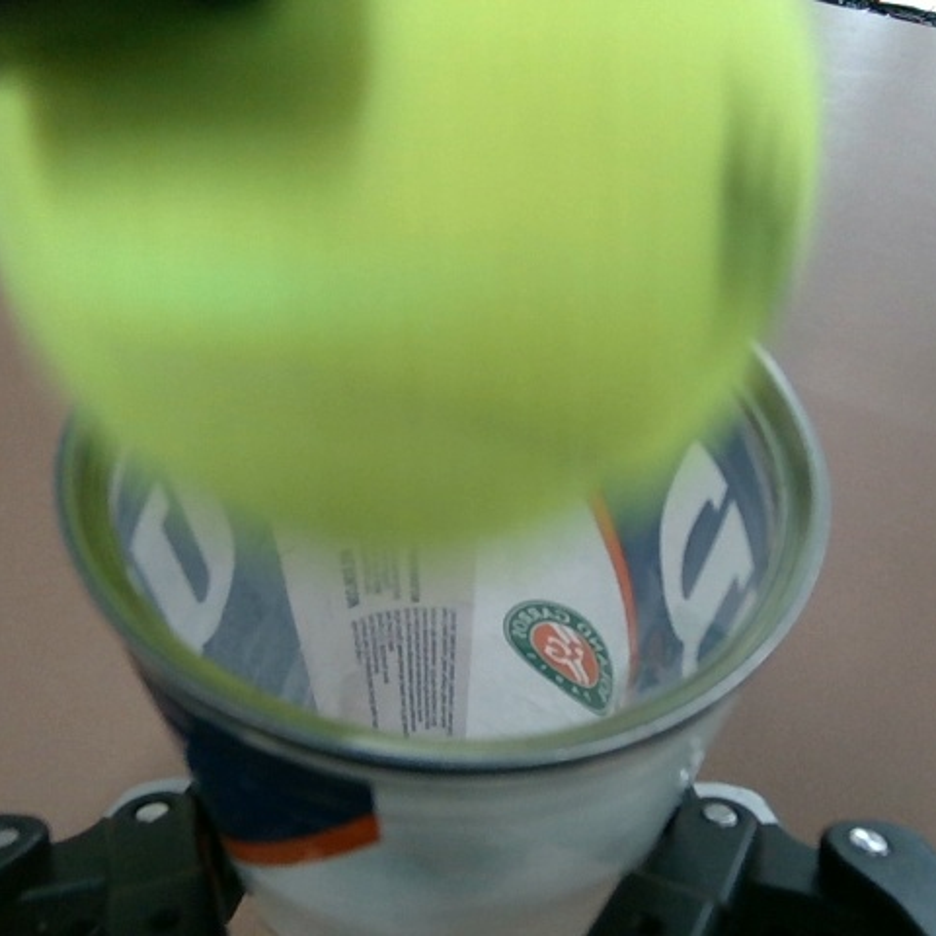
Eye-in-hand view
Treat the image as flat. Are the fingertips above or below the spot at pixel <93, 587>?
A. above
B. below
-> B
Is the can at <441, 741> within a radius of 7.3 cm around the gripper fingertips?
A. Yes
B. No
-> B
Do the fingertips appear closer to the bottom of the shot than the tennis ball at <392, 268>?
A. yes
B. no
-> A
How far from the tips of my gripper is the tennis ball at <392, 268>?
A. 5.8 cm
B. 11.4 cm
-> B
